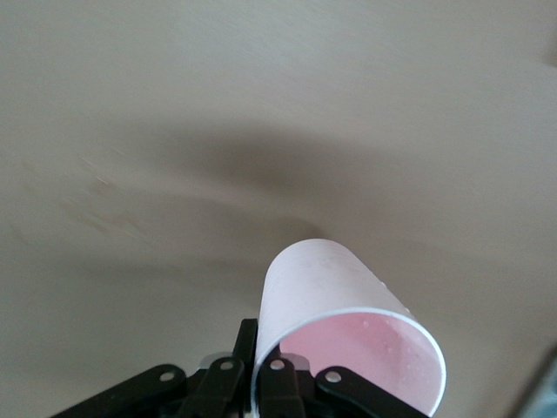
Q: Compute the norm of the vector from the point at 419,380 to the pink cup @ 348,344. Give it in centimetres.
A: roughly 5 centimetres
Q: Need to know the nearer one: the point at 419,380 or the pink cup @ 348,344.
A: the point at 419,380
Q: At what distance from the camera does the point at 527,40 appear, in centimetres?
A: roughly 21 centimetres
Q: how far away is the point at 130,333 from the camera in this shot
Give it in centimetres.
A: roughly 29 centimetres
